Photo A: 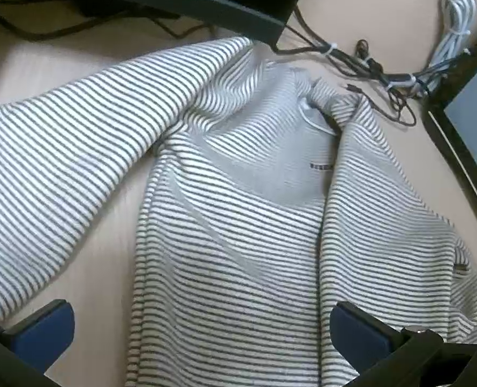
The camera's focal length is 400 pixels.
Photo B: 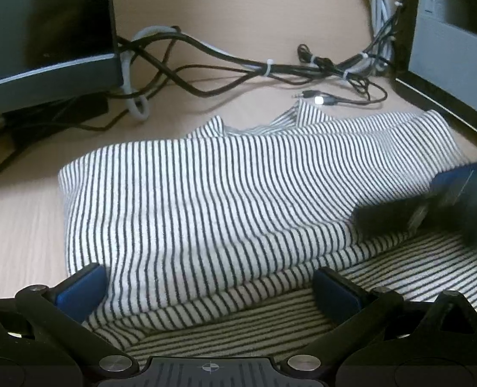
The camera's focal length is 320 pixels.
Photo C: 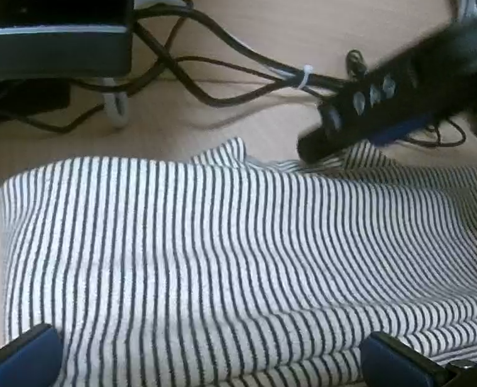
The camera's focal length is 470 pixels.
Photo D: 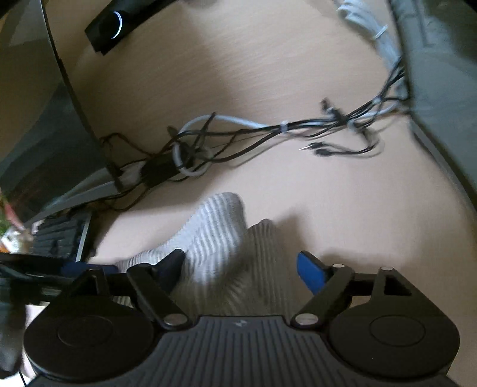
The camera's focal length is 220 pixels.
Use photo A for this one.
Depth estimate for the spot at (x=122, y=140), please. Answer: 0.210 metres
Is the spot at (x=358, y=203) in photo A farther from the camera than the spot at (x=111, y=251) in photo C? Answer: yes
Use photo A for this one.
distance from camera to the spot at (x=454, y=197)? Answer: 0.445 metres
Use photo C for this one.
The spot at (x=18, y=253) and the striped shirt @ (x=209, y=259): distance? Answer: 0.071 metres
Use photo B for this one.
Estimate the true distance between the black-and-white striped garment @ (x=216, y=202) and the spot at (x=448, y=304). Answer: 0.123 metres
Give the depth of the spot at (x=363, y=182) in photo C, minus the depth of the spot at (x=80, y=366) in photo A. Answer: 0.062 metres
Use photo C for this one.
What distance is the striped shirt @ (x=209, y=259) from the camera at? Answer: 0.171 metres
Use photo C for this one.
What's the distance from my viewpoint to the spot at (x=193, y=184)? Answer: 0.191 metres
